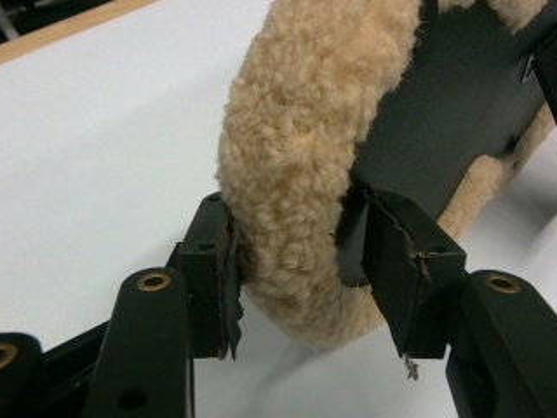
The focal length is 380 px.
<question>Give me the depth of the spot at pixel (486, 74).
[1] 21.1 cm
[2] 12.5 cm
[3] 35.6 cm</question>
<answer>2</answer>
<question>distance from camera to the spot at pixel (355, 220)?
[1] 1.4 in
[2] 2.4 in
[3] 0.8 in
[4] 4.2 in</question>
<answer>4</answer>
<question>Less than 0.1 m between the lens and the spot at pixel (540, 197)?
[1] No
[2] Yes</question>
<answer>1</answer>
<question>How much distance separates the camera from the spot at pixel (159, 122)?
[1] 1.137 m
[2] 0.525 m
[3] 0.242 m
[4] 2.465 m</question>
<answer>3</answer>
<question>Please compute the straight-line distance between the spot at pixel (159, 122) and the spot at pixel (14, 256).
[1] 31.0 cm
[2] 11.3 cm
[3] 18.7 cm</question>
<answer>2</answer>
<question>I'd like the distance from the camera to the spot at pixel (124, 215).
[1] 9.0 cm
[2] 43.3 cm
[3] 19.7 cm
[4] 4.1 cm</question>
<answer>3</answer>
